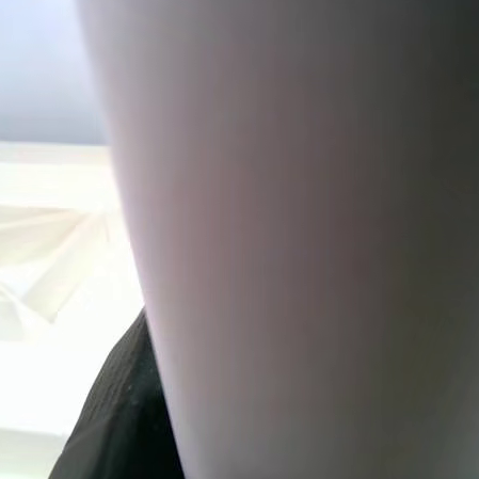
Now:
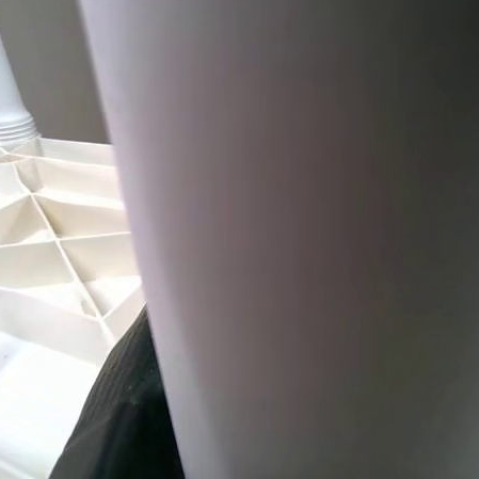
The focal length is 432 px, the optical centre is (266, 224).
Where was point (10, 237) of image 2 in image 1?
out of view
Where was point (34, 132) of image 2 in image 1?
out of view
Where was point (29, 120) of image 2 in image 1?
out of view
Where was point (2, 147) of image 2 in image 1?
out of view
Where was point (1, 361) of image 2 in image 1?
out of view
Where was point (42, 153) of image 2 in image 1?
out of view
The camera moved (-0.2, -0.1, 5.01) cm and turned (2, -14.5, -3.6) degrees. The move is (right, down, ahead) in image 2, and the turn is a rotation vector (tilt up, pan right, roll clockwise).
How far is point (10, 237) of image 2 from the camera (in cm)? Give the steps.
Match in image 1: out of view, so can't triangulate
Estimated depth ≈ 28.8 cm
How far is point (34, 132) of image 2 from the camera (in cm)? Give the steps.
Match in image 1: out of view, so can't triangulate
Estimated depth ≈ 42.9 cm
